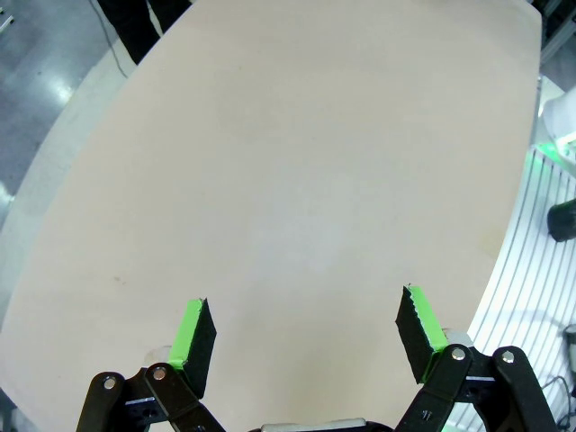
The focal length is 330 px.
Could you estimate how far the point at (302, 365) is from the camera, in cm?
36 centimetres

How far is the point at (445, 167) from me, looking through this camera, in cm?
41 centimetres

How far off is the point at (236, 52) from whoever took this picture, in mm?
453 millimetres

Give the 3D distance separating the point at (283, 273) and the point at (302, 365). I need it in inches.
5 inches

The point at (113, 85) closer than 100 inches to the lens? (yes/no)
Yes

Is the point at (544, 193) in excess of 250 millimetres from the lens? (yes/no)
Yes

